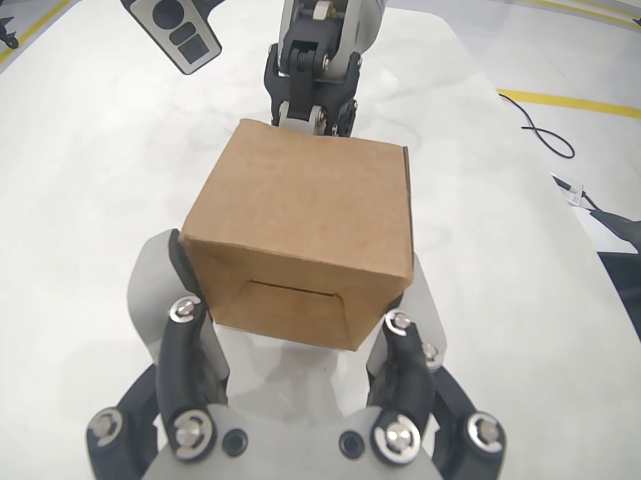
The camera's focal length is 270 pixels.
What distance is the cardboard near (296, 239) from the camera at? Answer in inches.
About 3.6 in
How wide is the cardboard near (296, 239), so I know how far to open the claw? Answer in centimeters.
About 8.0 cm
